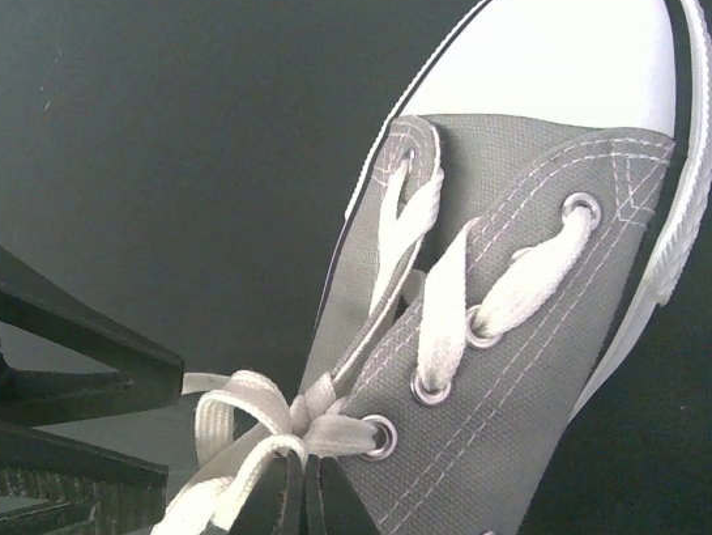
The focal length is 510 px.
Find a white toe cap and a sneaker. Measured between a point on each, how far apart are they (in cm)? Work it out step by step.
White toe cap: pixel (565, 56), depth ≈ 12.2 cm
Sneaker: pixel (519, 236), depth ≈ 10.8 cm
Gap in the image plane ≈ 4.9 cm
Depth gap = 12.2 - 10.8 = 1.4 cm
Straight-line distance = √(gap in the image plane² + depth gap²) = √(4.9² + 1.4²) = 5.1 cm
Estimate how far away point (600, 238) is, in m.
0.109
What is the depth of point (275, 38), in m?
0.238
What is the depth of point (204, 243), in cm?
22.5
